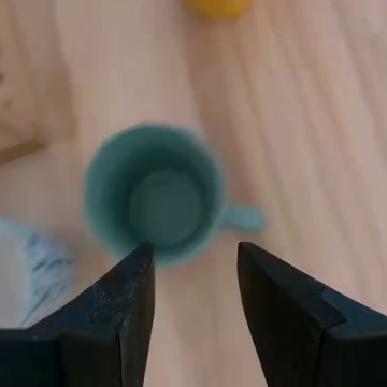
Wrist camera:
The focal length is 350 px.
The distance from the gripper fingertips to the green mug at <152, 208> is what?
191 millimeters
